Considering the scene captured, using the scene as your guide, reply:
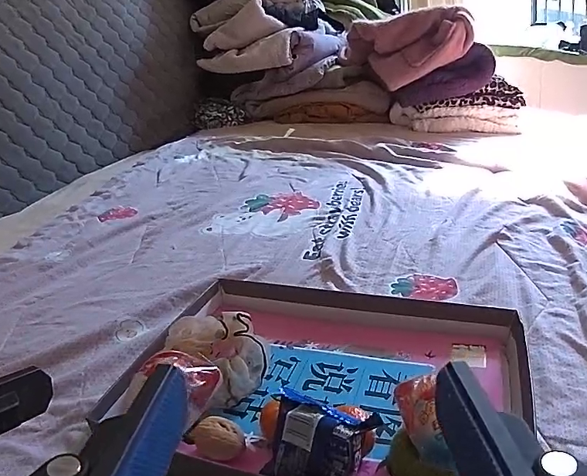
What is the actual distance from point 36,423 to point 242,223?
0.408m

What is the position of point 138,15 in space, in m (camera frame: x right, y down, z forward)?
(-0.451, -0.643, 1.212)

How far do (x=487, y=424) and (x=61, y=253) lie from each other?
64.4 centimetres

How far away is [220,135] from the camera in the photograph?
1213 millimetres

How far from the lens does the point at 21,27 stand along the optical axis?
0.827m

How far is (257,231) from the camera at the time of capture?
2.127 ft

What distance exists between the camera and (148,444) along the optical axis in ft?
0.291

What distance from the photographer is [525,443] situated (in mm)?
78

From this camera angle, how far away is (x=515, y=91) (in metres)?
1.227

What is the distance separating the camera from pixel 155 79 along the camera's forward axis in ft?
4.189

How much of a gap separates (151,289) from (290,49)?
3.258ft

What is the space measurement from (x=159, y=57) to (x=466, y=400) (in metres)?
1.395

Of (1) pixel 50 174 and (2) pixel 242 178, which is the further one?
(1) pixel 50 174

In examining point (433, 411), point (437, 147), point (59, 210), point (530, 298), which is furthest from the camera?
point (437, 147)

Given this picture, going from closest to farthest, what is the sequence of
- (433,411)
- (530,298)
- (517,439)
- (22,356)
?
1. (517,439)
2. (433,411)
3. (22,356)
4. (530,298)

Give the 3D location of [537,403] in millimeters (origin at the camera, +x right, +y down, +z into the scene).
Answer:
(193, 132, 325)

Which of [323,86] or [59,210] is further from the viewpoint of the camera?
[323,86]

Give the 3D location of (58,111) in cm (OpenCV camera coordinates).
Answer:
(-52.9, -28.5, 94.6)

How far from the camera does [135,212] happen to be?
2.403ft

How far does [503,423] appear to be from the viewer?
8.5 centimetres

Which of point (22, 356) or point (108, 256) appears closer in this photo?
point (22, 356)

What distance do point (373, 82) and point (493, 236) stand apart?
2.925ft

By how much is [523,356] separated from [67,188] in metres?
0.871
